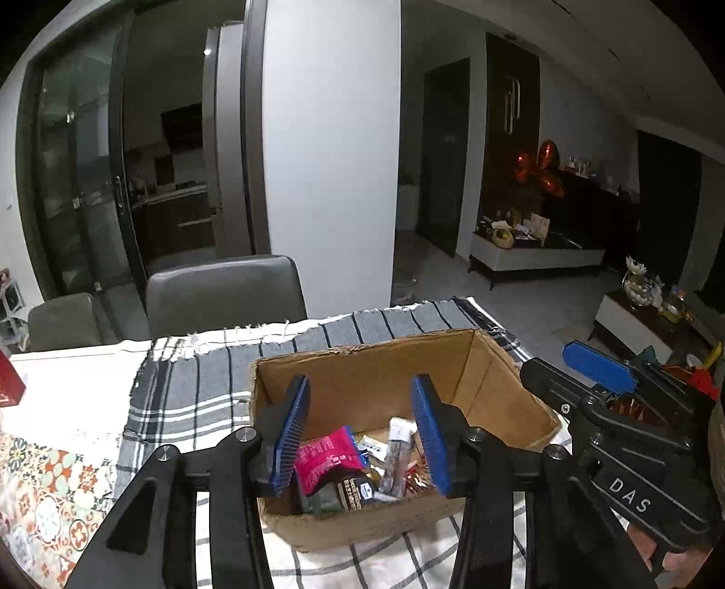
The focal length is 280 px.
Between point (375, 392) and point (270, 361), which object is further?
point (375, 392)

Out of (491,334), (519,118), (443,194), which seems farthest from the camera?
(443,194)

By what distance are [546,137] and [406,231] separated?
2097 millimetres

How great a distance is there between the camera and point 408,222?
3486mm

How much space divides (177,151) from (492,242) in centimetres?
358.4

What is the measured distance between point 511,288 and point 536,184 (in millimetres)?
1021

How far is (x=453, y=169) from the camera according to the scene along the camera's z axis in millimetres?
2574

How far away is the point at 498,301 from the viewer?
6.805ft

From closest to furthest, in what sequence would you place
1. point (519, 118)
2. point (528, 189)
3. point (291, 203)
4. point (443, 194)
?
point (291, 203), point (519, 118), point (528, 189), point (443, 194)

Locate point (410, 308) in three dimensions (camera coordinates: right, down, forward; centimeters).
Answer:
(10.3, 3.1, 59.9)

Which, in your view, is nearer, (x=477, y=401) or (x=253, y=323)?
(x=477, y=401)

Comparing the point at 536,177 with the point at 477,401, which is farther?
the point at 536,177

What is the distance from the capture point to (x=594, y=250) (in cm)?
242.3

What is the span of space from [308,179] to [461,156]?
1904 millimetres

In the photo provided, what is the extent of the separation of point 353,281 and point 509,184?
71.66 inches

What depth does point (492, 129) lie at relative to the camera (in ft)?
6.306

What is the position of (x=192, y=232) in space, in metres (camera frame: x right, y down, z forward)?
(-1.932, -0.729, 2.752)

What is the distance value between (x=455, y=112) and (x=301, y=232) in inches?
87.43

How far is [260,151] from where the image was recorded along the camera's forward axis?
3.350 ft

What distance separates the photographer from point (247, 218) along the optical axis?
1.214 m

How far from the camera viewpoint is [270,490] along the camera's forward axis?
64mm

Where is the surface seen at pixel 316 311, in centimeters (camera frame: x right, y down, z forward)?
(-24.1, 9.0, 147.8)

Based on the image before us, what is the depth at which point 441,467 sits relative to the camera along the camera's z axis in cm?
7.0
